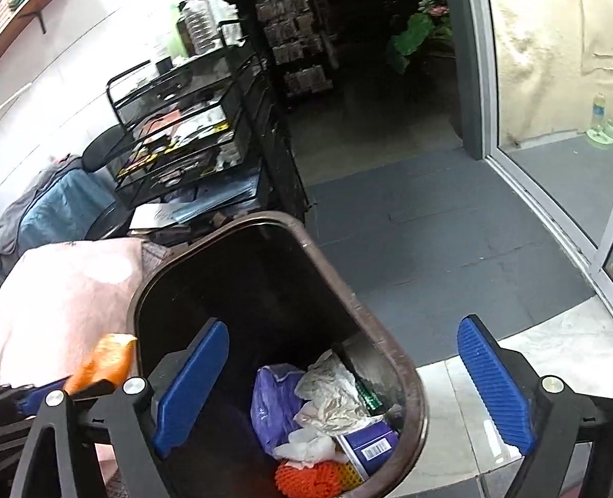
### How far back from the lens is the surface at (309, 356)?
Around 0.499 meters.

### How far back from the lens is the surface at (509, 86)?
Around 1.028 meters.

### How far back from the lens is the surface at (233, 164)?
Around 0.621 meters.

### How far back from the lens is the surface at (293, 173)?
Around 1.192 meters.

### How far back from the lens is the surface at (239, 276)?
Around 0.376 meters.

